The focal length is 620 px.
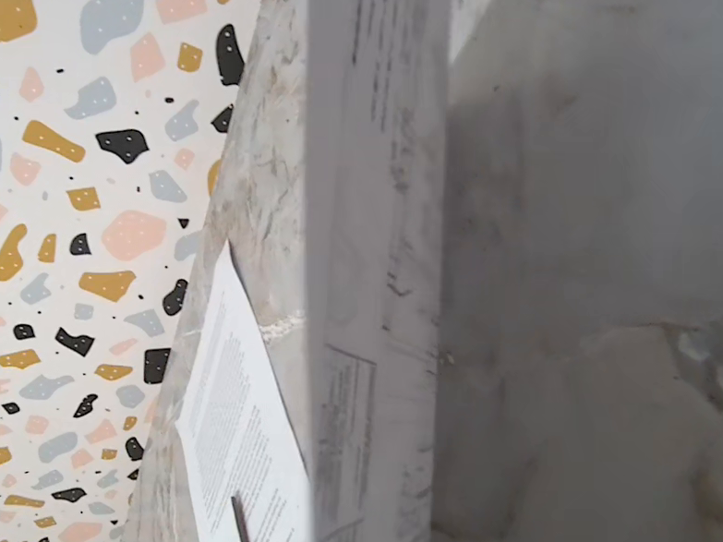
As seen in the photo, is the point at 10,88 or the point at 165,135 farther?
the point at 165,135

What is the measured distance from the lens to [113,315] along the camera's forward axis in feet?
2.13

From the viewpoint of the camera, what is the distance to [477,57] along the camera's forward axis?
0.808ft

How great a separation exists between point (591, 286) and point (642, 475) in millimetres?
51

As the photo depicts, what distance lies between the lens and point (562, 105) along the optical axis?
206mm

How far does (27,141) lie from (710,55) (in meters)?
0.51

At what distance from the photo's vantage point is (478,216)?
236mm

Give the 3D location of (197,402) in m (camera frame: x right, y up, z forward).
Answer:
(-0.152, -0.113, 0.548)

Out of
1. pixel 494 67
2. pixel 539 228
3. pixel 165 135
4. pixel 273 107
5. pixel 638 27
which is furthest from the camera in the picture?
pixel 165 135

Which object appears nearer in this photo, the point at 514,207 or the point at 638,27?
the point at 638,27

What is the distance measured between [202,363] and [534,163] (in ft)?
1.31

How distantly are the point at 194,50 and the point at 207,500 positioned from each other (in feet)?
1.15

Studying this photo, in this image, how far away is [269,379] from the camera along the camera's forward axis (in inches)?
15.75

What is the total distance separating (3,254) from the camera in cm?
56.9

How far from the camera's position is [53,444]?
73.4 centimetres

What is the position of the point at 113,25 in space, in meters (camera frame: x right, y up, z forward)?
(-0.195, 0.176, 0.486)

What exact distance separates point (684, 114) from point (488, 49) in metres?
0.09

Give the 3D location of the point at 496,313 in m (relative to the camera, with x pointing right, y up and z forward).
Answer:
(0.046, -0.015, 0.221)

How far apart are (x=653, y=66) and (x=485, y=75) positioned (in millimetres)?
71

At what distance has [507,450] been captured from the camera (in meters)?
0.21

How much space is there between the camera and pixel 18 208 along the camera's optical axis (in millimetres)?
547

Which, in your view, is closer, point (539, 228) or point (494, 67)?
point (539, 228)

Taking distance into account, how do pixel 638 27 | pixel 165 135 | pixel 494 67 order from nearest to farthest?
pixel 638 27, pixel 494 67, pixel 165 135
